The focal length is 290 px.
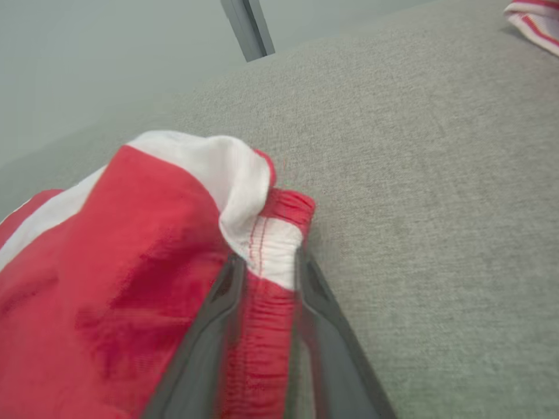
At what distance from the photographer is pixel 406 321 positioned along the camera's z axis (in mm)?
98

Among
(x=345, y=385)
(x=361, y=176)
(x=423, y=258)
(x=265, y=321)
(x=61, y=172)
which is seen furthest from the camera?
(x=61, y=172)

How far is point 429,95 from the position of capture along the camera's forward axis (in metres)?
0.170

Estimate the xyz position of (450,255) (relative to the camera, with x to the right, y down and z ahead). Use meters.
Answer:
(0.062, 0.017, 0.107)

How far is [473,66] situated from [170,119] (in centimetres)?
24.1

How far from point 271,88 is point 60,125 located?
0.827 m

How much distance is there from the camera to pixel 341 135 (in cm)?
17.0

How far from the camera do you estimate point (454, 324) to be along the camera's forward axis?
0.093 meters

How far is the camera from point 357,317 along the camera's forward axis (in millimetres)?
103

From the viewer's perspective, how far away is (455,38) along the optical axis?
207 millimetres

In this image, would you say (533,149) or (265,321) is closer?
(265,321)

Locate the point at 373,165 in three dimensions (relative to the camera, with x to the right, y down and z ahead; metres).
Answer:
(0.045, -0.021, 0.146)

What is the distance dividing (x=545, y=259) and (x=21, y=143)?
3.825 ft

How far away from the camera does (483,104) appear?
15.2cm

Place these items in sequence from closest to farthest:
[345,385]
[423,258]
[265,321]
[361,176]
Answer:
[345,385], [265,321], [423,258], [361,176]

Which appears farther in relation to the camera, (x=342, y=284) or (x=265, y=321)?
(x=342, y=284)

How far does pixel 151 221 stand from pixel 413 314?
9.2 centimetres

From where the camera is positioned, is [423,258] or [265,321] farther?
[423,258]

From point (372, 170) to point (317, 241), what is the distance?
0.047 metres

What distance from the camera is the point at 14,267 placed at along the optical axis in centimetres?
11.4

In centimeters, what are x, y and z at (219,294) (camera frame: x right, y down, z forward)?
(-1.8, 2.4, 8.1)

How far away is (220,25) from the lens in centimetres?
60.2

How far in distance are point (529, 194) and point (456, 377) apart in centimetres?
7.6
